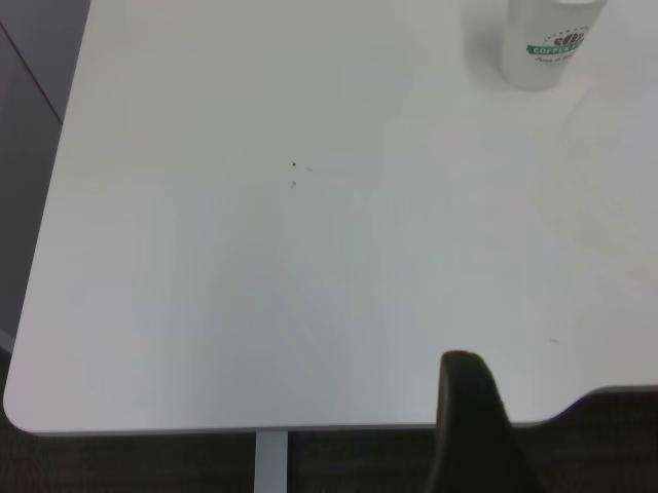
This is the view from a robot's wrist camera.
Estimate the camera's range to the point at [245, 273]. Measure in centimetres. 51.9 cm
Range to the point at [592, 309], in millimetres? 497 mm
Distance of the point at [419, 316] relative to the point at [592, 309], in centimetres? 13.5 cm
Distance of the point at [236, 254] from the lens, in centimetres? 52.7 cm
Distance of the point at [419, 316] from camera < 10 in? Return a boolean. False
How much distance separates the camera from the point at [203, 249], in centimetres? 53.0 cm
